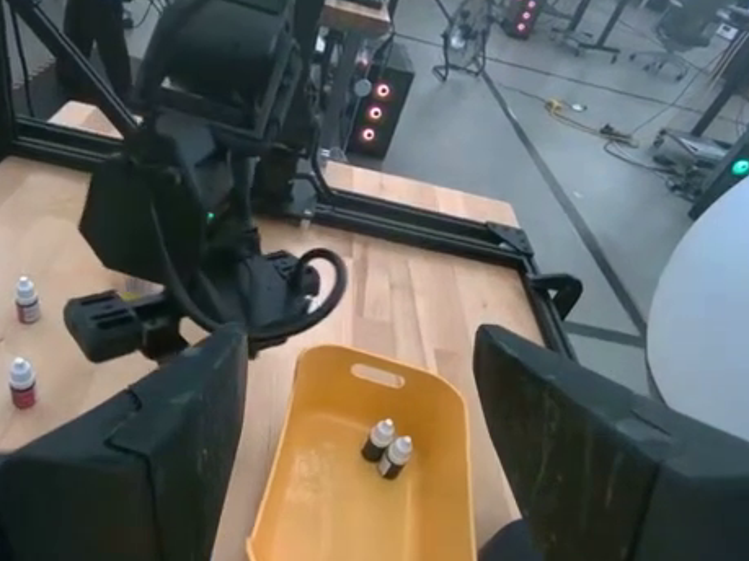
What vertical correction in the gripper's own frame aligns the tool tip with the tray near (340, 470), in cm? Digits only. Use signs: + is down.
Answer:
26.2
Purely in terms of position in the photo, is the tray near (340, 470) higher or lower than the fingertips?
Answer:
lower
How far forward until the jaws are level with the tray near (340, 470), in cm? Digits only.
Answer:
26.3
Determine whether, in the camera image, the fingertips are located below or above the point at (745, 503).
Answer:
above
